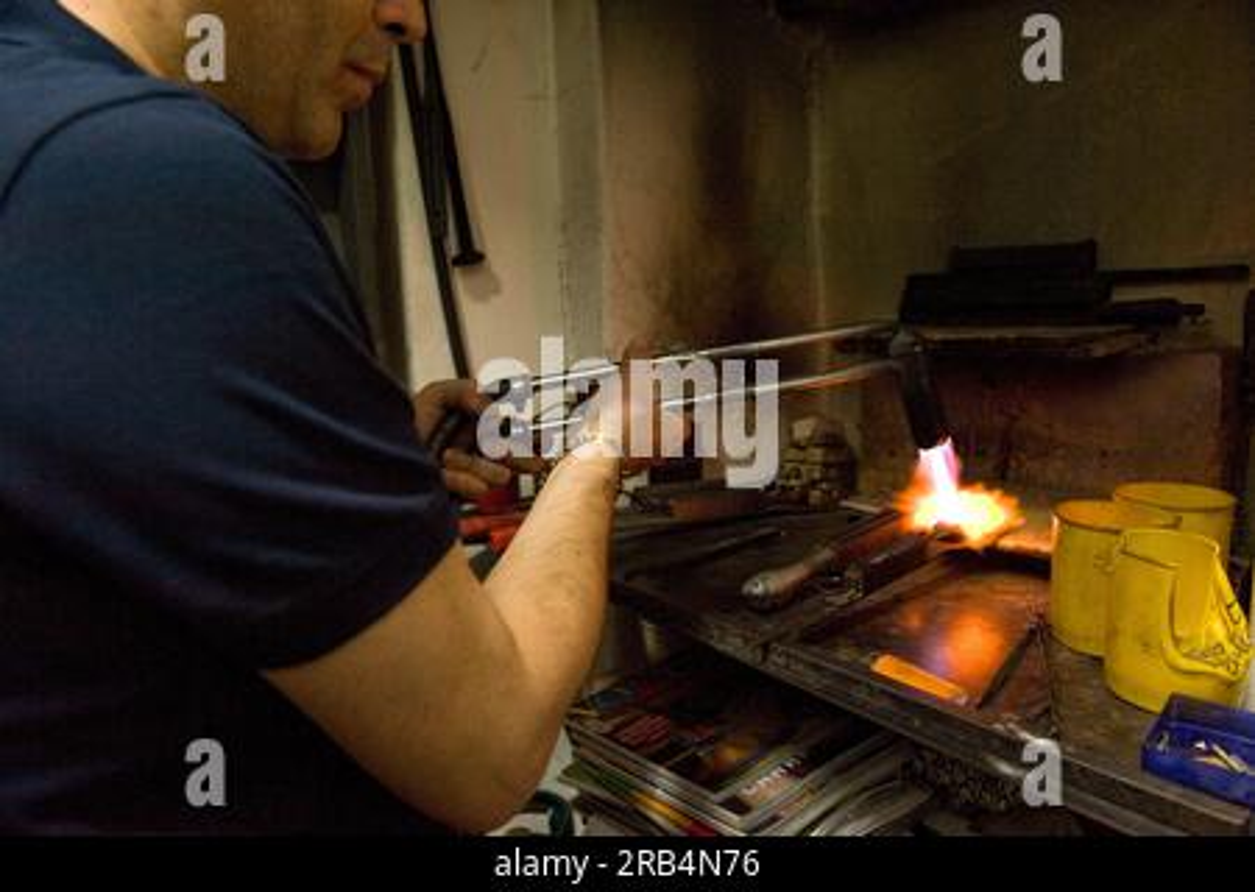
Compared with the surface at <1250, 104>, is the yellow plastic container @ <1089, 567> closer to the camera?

Yes

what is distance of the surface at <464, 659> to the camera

Roughly 59.9 centimetres from the viewpoint.

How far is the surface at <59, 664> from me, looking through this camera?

56.0 centimetres, roughly.

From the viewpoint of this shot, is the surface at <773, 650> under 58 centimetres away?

No

